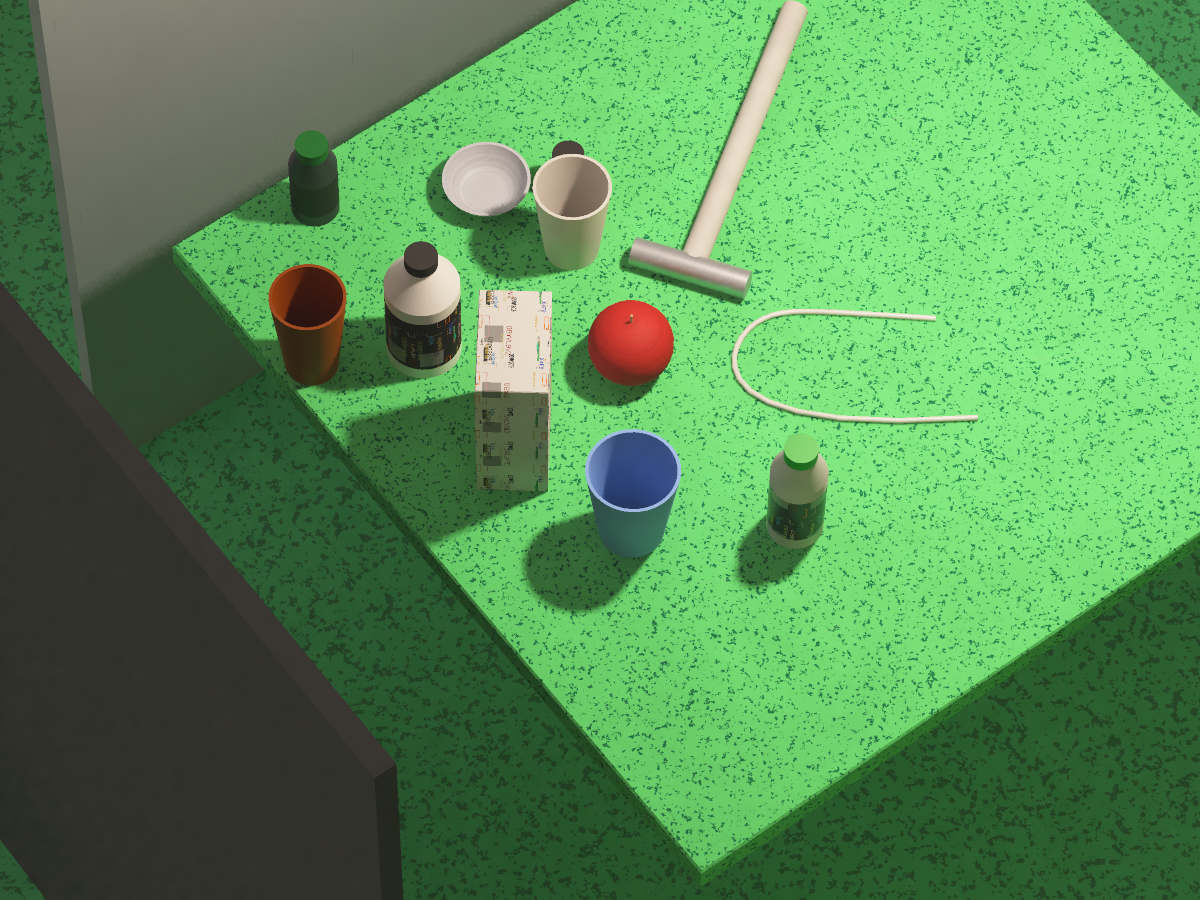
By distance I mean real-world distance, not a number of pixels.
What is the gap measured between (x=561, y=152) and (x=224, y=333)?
684 mm

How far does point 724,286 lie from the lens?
475.8 cm

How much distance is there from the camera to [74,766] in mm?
4718

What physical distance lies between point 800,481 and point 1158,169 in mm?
535

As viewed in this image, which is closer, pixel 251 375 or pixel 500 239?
pixel 500 239

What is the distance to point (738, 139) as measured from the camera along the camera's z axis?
15.856 feet

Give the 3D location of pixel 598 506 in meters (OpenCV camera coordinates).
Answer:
(-0.001, 0.049, 4.565)

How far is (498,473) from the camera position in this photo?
4.644 m

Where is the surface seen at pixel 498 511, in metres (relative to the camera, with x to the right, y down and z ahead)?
(-0.090, 0.054, 4.658)

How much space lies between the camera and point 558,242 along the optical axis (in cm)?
474.3

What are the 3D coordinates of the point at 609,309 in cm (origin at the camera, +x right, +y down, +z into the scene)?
(0.8, -12.5, 469.3)

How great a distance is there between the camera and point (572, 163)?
186.58 inches

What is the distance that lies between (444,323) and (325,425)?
0.481ft

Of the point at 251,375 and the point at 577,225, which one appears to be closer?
the point at 577,225

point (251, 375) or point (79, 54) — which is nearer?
point (79, 54)

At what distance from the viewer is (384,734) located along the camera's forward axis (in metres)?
5.253

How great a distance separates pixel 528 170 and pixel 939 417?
0.447 meters

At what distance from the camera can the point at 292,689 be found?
3.933m

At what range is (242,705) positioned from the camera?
13.407 feet

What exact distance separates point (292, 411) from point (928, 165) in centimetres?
88.7

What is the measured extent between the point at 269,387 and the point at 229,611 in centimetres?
150.7
